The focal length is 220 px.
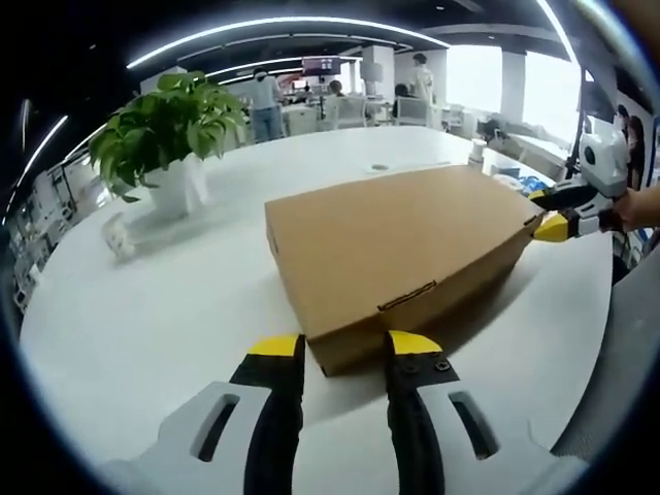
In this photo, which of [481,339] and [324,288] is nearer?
[324,288]

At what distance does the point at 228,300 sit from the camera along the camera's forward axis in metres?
0.225

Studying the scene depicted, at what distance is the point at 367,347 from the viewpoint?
0.443 ft

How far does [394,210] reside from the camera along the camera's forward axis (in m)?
0.179

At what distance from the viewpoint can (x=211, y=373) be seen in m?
0.152

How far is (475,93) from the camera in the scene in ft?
11.531

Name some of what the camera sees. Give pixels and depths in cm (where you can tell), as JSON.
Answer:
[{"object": "brown cardboard shoe box", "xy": [397, 248], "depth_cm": 14.4}, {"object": "white round table", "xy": [156, 309]}]

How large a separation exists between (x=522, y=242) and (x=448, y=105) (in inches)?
199.95

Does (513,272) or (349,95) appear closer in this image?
(513,272)

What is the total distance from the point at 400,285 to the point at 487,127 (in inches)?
195.51

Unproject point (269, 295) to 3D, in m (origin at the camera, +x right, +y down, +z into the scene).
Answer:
(-0.078, 0.064, 0.232)

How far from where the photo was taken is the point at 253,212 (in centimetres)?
38.0

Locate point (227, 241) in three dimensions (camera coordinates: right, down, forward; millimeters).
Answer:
(-177, 5, 315)

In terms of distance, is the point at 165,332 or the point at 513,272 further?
the point at 513,272

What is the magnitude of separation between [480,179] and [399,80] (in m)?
6.632

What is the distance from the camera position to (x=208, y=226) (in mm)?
353

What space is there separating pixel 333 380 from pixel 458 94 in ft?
19.875

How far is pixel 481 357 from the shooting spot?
152mm
